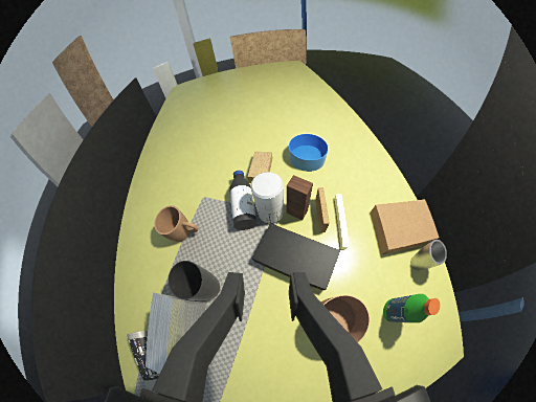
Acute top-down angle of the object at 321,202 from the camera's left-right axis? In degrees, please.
90 deg

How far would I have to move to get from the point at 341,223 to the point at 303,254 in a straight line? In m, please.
0.12 metres

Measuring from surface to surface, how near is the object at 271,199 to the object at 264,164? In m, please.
0.06 metres

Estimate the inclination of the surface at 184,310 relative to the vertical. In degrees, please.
0 deg

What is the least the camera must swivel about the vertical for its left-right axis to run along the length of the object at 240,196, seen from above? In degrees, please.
79 deg

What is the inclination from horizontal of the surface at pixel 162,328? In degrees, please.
0 deg

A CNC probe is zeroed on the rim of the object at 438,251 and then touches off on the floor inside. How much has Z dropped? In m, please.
0.09 metres

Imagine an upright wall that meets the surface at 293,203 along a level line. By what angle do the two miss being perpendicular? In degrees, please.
90 deg

